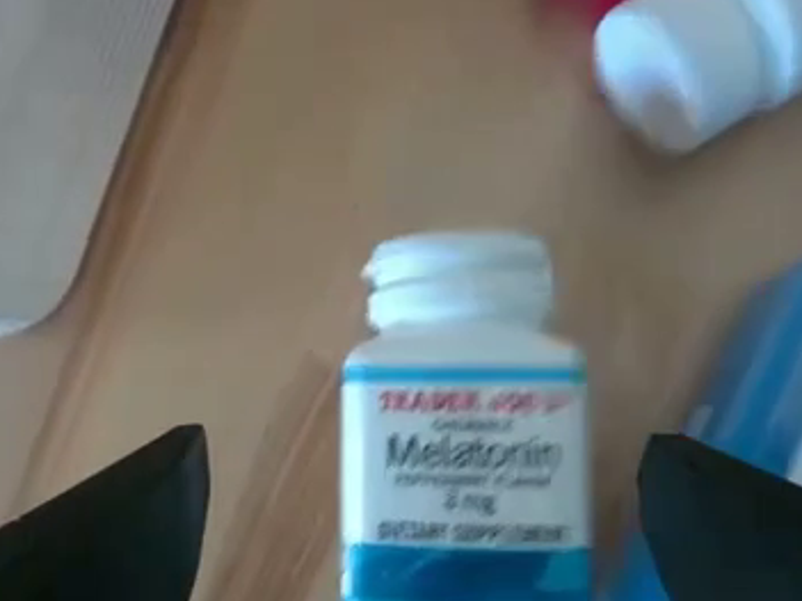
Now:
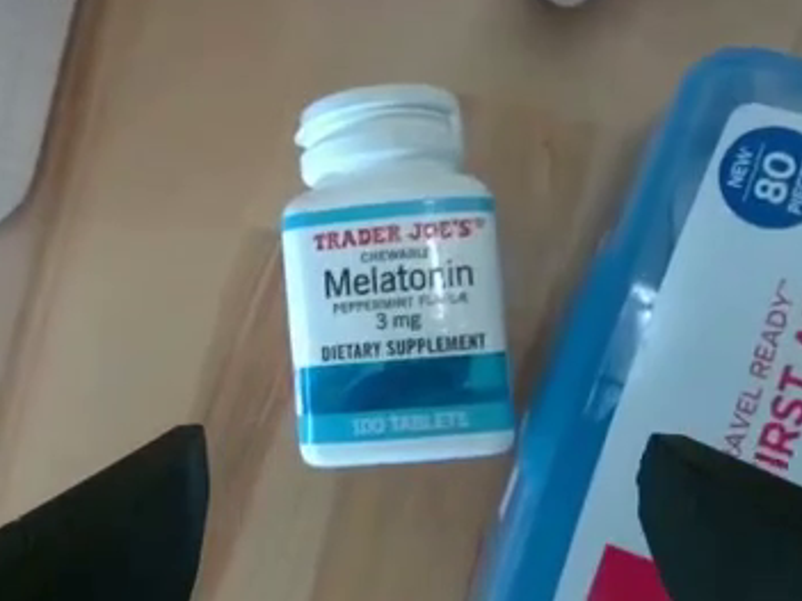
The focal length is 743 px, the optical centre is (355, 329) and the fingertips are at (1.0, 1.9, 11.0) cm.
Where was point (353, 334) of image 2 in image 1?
[416, 512]
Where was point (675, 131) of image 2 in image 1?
[800, 317]
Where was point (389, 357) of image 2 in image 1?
[456, 543]
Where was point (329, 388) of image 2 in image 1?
[382, 571]
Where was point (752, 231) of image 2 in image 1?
out of view
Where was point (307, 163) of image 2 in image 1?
[376, 304]
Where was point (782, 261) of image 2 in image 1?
out of view
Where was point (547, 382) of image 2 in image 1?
[633, 585]
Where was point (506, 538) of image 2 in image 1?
out of view
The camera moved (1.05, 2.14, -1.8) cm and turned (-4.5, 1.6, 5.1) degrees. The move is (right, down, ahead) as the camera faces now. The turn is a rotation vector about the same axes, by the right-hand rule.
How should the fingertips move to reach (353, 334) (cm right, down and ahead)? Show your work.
Match in image 1: (416, 512)
Lens distortion: small
With the camera's turn undone = (416, 512) rotated by (4.5, -1.6, -5.1) degrees = (408, 446)
Shift in y = 446 - 334 = 112 px
Pixels from centre = 446 - 329 = 117 px
Depth = (focal length * move down - pixels from centre * move ahead) / shift = (743 * 2.14 - 117 * (-1.8)) / 112 = (1590.02 - (-210.6)) / 112 = 1800.62 / 112 = 16.1 cm
Right of the camera = (x - centre x) * depth / focal length = (353 - 355) * 16.1 / 743 = 0.0 cm
Down from the camera = (y - centre y) * depth / focal length = (334 - 329) * 16.1 / 743 = 0.1 cm
From the fingertips = (right, down, depth) - fingertips = (0.0, 0.1, 16.1) - (1.0, 1.9, 11.0) = (-1.0, -1.8, 5.1) cm
Between the fingers? no
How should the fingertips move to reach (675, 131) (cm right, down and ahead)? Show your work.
Match in image 1: (800, 317)
Lens distortion: small
With the camera's turn undone = (800, 317) rotated by (4.5, -1.6, -5.1) degrees = (770, 221)
Shift in x = 770 - 675 = 95 px
Pixels from centre = 770 - 355 = 415 px
Depth = (focal length * move right - pixels from centre * move ahead) / shift = (743 * 1.05 - 415 * (-1.8)) / 95 = (780.15 - (-747)) / 95 = 1527.15 / 95 = 16.1 cm
Right of the camera = (x - centre x) * depth / focal length = (675 - 355) * 16.1 / 743 = 6.9 cm
Down from the camera = (y - centre y) * depth / focal length = (131 - 329) * 16.1 / 743 = -4.3 cm
From the fingertips = (right, down, depth) - fingertips = (6.9, -4.3, 16.1) - (1.0, 1.9, 11.0) = (5.9, -6.2, 5.1) cm
Between the fingers? no
